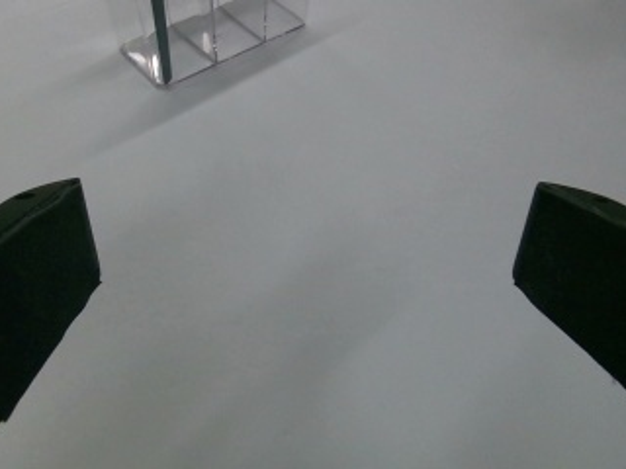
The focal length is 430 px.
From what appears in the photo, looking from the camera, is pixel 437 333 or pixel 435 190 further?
pixel 435 190

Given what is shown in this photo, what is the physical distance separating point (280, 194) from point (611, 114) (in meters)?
0.232

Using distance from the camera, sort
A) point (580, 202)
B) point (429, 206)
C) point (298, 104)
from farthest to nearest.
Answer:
point (298, 104)
point (429, 206)
point (580, 202)

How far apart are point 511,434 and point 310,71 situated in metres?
0.237

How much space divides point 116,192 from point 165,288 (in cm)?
6.5

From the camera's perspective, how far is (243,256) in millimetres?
205

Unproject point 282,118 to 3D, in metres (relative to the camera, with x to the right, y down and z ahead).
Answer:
(-0.019, -0.072, 0.261)

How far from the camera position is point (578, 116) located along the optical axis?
29.0cm

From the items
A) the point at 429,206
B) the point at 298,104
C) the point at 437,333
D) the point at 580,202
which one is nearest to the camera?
the point at 580,202

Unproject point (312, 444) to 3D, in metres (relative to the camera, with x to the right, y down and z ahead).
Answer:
(-0.001, 0.081, 0.163)

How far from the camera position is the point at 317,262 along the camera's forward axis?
0.208 m

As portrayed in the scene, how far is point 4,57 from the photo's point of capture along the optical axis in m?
0.264

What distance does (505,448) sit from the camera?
6.75 inches

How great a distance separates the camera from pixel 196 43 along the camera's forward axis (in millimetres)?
255

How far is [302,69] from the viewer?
11.36 inches

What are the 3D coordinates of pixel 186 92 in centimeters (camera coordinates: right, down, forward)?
(-8.0, -9.0, 26.4)

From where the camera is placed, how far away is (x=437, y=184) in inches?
9.61

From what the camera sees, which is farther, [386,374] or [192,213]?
[192,213]

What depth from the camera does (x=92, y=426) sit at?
0.156m

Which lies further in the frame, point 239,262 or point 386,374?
point 239,262

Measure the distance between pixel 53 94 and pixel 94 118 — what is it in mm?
35

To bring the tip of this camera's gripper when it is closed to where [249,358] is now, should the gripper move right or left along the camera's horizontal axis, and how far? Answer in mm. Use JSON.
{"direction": "left", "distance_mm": 24}

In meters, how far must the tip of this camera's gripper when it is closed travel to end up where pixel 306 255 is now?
0.103

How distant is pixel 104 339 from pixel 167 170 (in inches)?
3.79

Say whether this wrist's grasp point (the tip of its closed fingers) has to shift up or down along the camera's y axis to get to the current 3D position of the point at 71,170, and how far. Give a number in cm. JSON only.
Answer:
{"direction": "up", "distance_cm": 3.0}

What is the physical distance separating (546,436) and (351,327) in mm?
87

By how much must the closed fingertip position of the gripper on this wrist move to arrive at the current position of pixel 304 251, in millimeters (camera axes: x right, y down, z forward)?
(-1, 13, 102)
